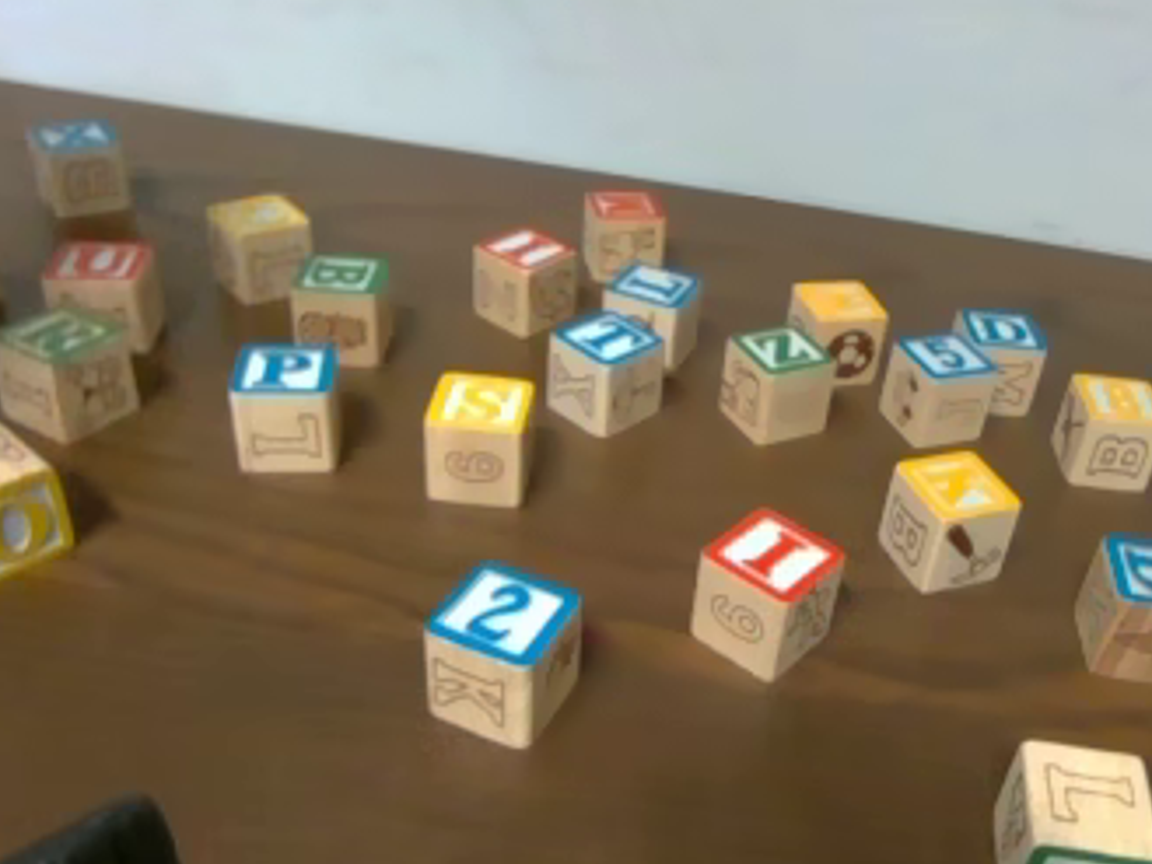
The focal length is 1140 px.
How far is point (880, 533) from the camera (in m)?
0.378
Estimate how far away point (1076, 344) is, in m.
0.507
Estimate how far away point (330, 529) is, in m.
0.344
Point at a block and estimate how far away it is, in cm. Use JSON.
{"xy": [509, 624], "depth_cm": 27.9}
